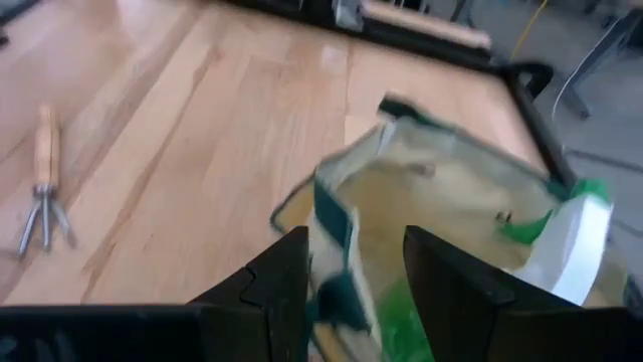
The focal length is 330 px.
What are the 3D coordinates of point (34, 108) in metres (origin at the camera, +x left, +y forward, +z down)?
(0.282, 0.316, -0.074)

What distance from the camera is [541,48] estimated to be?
9.436ft

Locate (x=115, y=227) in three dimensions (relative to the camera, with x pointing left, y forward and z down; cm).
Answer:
(16.9, 26.4, 3.6)

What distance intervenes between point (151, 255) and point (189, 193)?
0.066 m

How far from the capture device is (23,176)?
272 millimetres

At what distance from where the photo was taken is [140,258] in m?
0.254

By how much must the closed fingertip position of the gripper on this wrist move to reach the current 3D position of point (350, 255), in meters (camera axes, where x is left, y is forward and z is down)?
(-0.001, 0.033, 0.013)

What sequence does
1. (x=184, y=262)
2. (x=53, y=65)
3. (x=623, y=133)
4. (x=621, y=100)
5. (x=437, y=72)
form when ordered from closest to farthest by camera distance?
1. (x=184, y=262)
2. (x=53, y=65)
3. (x=437, y=72)
4. (x=623, y=133)
5. (x=621, y=100)

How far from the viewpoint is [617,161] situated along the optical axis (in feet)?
7.014

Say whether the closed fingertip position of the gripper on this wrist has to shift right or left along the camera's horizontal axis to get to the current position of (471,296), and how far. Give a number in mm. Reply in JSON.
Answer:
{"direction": "right", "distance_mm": 20}

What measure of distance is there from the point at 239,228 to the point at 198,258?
43mm

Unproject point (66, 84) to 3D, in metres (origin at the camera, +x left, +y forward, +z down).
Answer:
(0.273, 0.344, -0.105)

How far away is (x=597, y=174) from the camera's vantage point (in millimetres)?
1990

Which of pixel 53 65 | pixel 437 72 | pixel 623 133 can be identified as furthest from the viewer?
pixel 623 133

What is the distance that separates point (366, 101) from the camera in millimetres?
459

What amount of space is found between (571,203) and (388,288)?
0.484ft

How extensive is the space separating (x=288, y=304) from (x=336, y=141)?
327 millimetres

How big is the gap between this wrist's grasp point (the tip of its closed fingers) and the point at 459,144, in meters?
0.145

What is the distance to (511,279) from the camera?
6.8 centimetres

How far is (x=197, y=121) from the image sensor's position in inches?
14.07

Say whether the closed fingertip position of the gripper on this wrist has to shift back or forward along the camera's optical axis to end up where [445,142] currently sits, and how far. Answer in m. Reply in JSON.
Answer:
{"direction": "forward", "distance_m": 0.113}

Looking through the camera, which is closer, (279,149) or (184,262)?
(184,262)

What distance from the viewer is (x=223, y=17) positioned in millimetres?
501

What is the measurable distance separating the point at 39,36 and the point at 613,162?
2.829 metres

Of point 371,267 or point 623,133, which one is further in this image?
point 623,133

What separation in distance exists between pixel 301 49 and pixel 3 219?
403 millimetres

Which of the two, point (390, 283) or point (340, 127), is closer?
point (390, 283)
